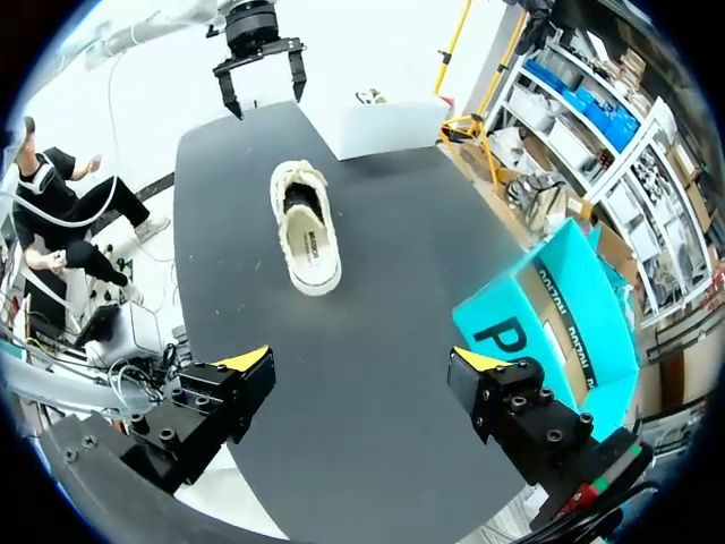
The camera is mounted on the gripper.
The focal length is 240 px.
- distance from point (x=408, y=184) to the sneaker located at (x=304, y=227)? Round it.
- approximately 0.26 m
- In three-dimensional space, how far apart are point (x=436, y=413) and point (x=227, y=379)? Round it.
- approximately 0.33 m
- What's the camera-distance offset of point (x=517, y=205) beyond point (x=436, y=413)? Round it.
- approximately 1.20 m
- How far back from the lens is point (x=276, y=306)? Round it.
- approximately 0.34 m
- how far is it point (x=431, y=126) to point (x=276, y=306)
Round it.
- approximately 0.55 m
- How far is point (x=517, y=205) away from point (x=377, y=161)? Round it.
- approximately 1.51 m
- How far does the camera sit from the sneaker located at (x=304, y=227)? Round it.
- approximately 0.37 m
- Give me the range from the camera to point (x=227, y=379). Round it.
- approximately 0.07 m
